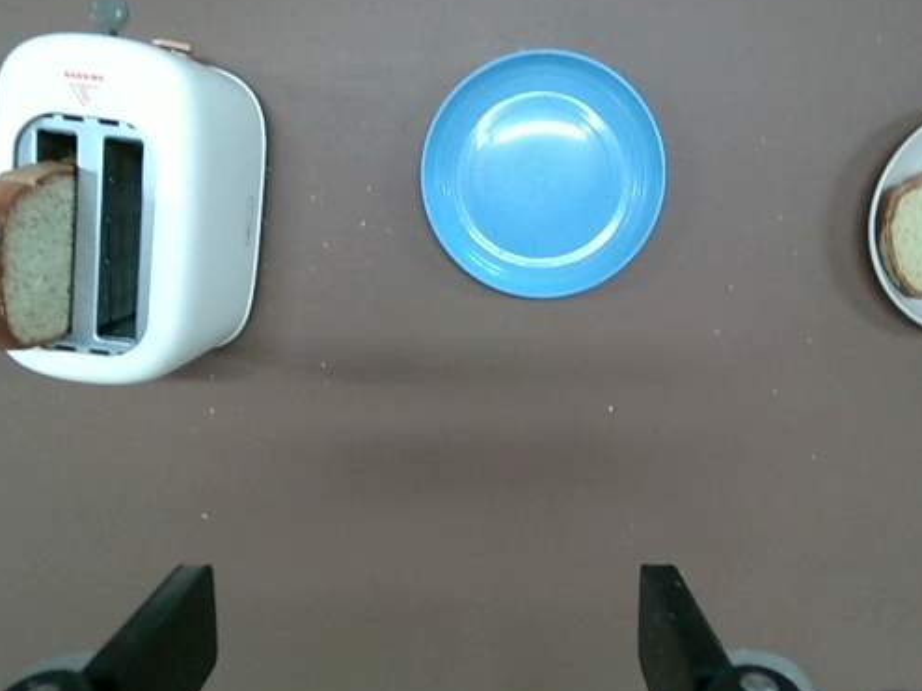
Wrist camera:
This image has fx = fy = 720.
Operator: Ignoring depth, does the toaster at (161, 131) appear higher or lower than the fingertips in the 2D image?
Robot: higher
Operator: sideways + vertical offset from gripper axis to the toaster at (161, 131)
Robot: 18.4 cm to the left, 14.6 cm up
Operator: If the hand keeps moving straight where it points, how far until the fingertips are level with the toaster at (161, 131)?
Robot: about 29.2 cm
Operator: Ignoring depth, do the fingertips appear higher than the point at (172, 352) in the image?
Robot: no
